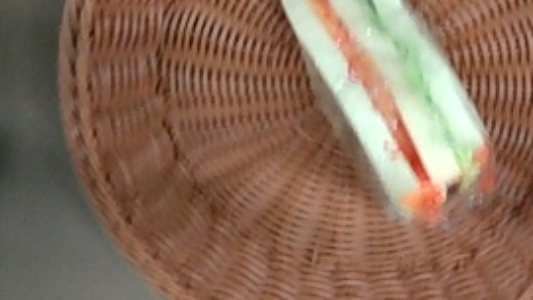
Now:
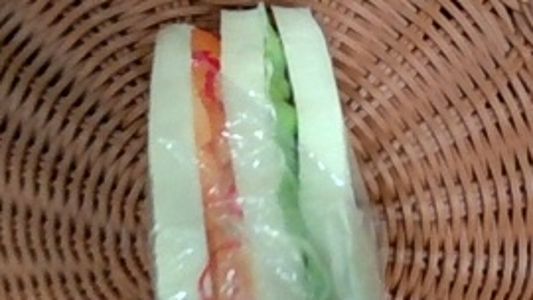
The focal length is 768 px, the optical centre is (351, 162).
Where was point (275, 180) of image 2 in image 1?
[365, 18]
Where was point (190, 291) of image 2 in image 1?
[345, 78]
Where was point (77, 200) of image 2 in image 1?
[263, 101]
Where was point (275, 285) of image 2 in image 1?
[384, 58]
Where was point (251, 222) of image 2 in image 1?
[361, 38]
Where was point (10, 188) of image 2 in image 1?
[224, 109]
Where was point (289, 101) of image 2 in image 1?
out of view
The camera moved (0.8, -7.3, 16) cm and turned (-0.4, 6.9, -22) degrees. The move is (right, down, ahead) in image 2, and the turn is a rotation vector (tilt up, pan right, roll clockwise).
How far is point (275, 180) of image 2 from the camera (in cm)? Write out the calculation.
Match in image 1: (365, 18)
Lens distortion: small
With the camera's turn undone = (365, 18) rotated by (0.4, -6.9, 22) degrees = (329, 11)
Shift in y = 11 - 180 = -169 px
Pixels from centre = 11 - 162 = -151 px
Depth = (focal length * move down - pixels from centre * move ahead) / shift = (768 * (-7.3) - (-151) * 16) / (-169) = (-5606.4 - (-2416)) / (-169) = -3190.4 / (-169) = 18.9 cm
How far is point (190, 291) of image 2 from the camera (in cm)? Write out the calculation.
Match in image 1: (345, 78)
Lens distortion: small
With the camera's turn undone = (345, 78) rotated by (0.4, -6.9, 22) degrees = (288, 58)
Shift in y = 58 - 291 = -233 px
Pixels from centre = 58 - 162 = -104 px
Depth = (focal length * move down - pixels from centre * move ahead) / shift = (768 * (-7.3) - (-104) * 16) / (-233) = (-5606.4 - (-1664)) / (-233) = -3942.4 / (-233) = 16.9 cm
